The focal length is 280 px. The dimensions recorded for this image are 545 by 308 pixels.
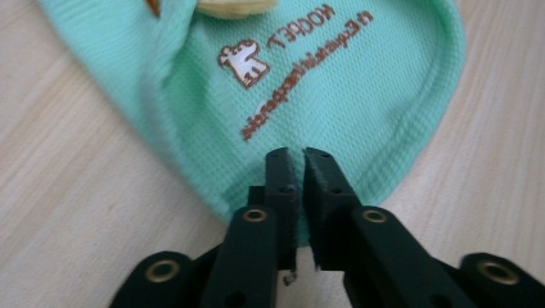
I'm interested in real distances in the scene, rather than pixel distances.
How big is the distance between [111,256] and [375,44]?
141mm

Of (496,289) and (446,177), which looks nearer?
(496,289)

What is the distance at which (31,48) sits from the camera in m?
0.123

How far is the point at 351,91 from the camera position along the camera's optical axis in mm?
117

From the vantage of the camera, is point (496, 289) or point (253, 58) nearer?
point (496, 289)

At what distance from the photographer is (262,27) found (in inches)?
4.72

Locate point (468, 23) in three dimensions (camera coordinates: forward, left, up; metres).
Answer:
(0.157, -0.111, 0.074)

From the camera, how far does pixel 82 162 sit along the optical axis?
109mm

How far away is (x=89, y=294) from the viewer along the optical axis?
0.095 metres

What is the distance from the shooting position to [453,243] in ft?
0.379

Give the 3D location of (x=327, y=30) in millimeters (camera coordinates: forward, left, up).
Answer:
(127, -25, 57)

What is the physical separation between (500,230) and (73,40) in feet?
0.627

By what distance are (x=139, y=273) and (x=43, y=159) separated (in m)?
0.085

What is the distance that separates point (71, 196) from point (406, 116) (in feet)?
0.448

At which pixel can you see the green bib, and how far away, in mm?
[334,82], 117 mm

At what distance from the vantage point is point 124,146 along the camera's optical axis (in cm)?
11.3

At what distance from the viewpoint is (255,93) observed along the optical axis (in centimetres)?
10.8
